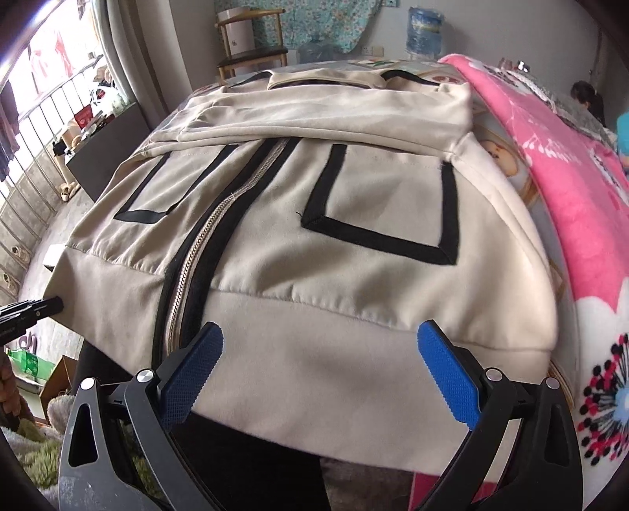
**Question:** how far past the point at (373, 210) is the point at (157, 92), depth-wise
**Answer:** around 0.926 m

**Question:** Tell me the distance from the viewpoint to the point at (378, 74).
**Answer:** around 0.292 m

**Question:** What's the length of the vector from the point at (316, 357) to the point at (157, 92)?
**Answer:** around 1.917 m

**Question:** Measure how far the point at (117, 244) and the point at (442, 310) are from each other.
**Answer:** around 0.282 m

**Question:** Depth reading at the point at (347, 136)?
**Answer:** around 0.216 m

**Question:** Let me know the depth of the point at (316, 357).
**Answer:** around 0.130 m

